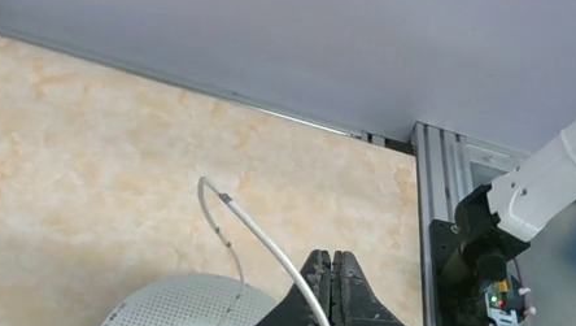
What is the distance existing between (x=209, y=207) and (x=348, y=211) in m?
0.189

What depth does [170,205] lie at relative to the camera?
0.701 metres

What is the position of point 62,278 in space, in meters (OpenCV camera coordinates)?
(-0.235, 0.122, 0.600)

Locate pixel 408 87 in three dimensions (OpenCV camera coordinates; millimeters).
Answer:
(194, -121, 900)

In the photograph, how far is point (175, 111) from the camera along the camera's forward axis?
821mm

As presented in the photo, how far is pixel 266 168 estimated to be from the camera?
786mm

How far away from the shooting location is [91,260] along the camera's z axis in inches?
24.57

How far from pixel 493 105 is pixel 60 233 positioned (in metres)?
0.668

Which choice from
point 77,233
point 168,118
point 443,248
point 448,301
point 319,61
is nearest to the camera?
point 77,233

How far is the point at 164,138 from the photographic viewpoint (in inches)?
30.58

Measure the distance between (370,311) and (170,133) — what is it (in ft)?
2.331

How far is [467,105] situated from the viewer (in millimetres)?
909

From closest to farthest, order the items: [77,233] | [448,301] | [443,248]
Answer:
[77,233]
[448,301]
[443,248]

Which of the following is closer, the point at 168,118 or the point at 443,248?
the point at 443,248

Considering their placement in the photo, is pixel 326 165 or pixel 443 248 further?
pixel 326 165

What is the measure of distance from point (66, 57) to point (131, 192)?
0.264 metres

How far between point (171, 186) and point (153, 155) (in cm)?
5.8

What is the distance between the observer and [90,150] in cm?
73.0

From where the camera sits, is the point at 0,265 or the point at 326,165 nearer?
the point at 0,265

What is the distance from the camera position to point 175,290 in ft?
1.798

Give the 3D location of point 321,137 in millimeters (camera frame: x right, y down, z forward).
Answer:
(52, -39, 863)

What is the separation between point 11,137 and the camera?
0.714 meters

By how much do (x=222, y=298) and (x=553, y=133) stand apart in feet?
2.170
